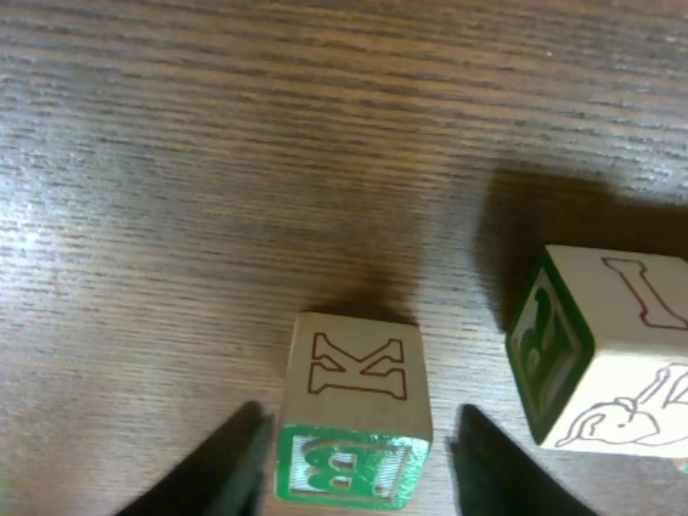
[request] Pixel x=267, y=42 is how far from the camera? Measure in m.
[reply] 0.075 m
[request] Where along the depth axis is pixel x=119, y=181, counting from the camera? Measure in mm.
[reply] 91 mm
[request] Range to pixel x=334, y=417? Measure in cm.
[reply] 8.6 cm
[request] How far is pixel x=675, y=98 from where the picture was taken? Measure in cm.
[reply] 7.7 cm
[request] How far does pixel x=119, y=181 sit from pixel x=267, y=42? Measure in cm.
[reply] 4.0 cm
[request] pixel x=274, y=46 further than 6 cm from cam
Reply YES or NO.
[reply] YES
